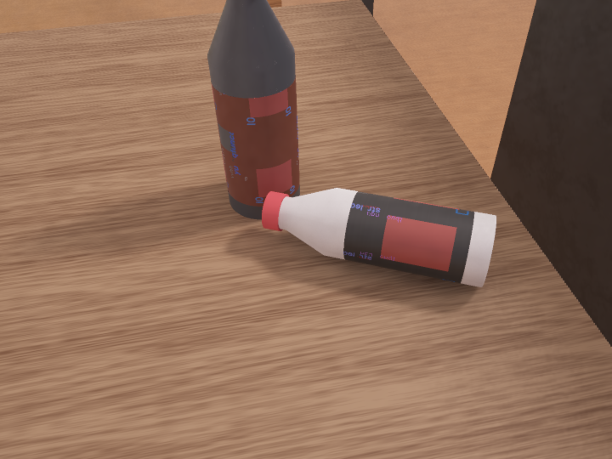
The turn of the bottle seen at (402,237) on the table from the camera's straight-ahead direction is 72 degrees.
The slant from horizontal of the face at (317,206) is 32 degrees.
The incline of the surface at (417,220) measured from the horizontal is 20 degrees.
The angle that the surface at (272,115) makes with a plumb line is 0 degrees.
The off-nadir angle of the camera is 47 degrees.
